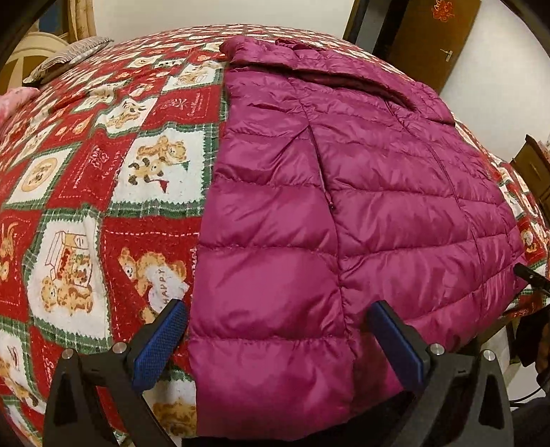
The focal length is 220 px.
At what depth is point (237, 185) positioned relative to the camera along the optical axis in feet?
0.423

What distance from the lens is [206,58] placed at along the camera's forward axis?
1.035 ft

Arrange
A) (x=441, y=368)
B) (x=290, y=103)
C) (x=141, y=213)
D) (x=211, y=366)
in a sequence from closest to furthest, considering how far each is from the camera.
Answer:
(x=441, y=368)
(x=211, y=366)
(x=141, y=213)
(x=290, y=103)

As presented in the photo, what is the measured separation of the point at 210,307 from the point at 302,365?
50 mm

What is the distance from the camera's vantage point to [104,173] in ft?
0.409

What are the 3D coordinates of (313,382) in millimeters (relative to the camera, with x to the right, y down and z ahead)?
(17, 71, 78)

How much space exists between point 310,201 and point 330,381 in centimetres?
9.6

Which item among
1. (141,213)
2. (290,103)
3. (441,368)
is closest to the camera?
(441,368)

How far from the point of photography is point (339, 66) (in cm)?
22.8

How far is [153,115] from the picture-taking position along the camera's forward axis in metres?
0.176

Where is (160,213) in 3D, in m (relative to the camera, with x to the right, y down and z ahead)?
(-0.068, -0.007, 0.117)

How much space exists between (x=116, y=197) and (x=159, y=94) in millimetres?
174

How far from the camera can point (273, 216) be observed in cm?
11.8

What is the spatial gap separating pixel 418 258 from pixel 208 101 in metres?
0.236

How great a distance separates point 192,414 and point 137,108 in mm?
276

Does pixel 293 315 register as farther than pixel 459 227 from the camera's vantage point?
No

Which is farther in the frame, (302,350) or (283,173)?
(283,173)

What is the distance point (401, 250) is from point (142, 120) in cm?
24.7

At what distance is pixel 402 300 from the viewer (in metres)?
0.105

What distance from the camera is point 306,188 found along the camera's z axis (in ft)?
0.428

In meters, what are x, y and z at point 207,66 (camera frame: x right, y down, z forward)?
(-0.110, -0.255, 0.274)

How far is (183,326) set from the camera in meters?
0.088

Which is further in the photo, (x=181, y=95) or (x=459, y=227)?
(x=181, y=95)
